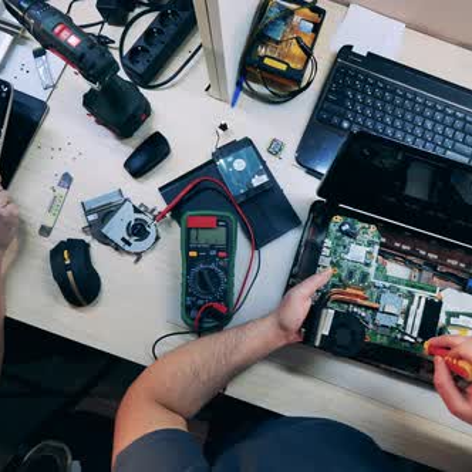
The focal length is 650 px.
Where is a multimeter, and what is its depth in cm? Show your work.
Pixel: (208, 269)
Edge pixels: (205, 331), (209, 212)
Span in pixels = √((209 − 205)² + (331 − 212)²) = 119 px
Real span ≈ 18.9 cm
Depth = focal length × real span / span in pixels = 650 × 18.9 / 119 = 103.2 cm
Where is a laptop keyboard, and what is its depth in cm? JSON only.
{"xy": [418, 121], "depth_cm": 107.7}
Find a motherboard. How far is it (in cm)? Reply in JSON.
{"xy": [400, 290], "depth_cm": 101.5}
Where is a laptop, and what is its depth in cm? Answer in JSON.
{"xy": [425, 249], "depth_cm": 104.1}
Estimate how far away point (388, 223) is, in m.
1.041
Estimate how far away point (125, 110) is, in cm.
102.1
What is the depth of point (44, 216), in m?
1.038
